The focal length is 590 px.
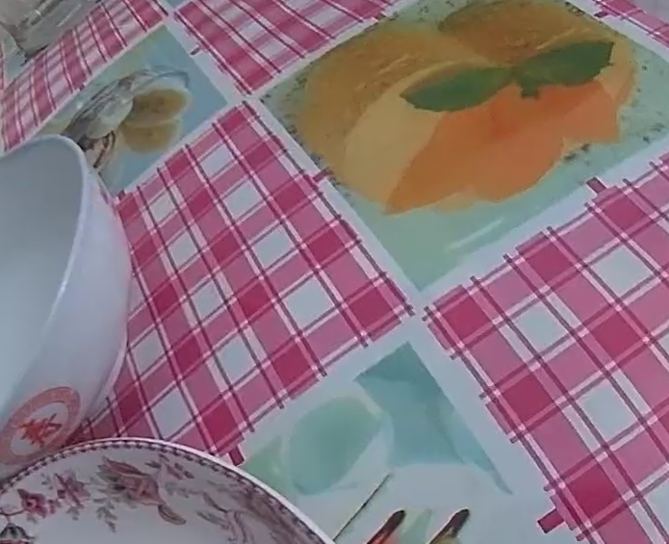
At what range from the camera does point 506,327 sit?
5.52 inches

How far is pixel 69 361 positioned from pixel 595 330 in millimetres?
126

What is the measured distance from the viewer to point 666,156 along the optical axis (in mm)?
148

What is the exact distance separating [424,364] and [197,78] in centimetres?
17.8

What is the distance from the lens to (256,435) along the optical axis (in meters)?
0.152

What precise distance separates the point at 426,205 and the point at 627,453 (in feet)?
0.284

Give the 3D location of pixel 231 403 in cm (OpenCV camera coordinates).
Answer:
(-2.9, 3.6, 16.0)

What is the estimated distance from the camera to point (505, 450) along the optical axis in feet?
0.408

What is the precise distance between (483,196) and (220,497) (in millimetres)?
105

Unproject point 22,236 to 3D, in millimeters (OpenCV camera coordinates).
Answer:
(-112, -20, 195)

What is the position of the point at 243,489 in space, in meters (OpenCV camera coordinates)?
(-0.020, 0.045, 0.117)

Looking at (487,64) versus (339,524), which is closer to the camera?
(339,524)

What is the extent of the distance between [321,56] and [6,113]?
24.4 cm

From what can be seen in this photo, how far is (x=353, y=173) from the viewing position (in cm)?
18.5

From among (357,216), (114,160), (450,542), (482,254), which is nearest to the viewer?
(450,542)

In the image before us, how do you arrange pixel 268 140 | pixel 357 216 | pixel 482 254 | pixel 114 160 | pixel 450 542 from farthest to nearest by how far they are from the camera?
pixel 114 160 → pixel 268 140 → pixel 357 216 → pixel 482 254 → pixel 450 542

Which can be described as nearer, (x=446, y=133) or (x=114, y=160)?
(x=446, y=133)

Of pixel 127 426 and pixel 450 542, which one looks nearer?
pixel 450 542

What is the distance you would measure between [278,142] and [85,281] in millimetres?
93

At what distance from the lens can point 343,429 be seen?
0.468 feet

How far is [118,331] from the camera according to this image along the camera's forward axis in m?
0.153

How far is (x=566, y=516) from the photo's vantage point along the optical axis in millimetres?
112

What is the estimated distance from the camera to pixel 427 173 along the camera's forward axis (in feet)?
0.568
